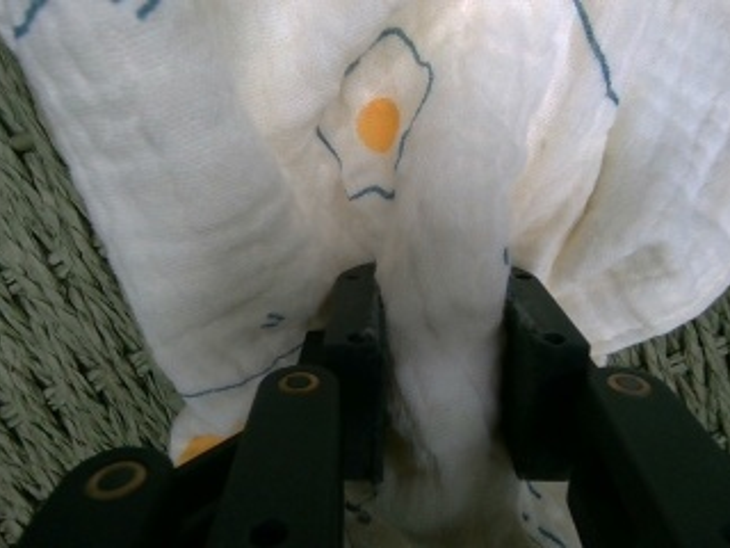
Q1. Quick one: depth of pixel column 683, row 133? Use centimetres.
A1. 9.3 centimetres

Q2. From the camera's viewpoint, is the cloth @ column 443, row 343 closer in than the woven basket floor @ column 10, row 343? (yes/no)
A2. yes

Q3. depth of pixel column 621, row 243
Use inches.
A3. 3.9 inches

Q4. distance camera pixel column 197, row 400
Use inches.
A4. 3.8 inches

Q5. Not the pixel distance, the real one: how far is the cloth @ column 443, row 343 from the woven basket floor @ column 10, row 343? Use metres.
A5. 0.098 metres

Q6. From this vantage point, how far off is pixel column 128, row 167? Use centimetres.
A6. 8.6 centimetres

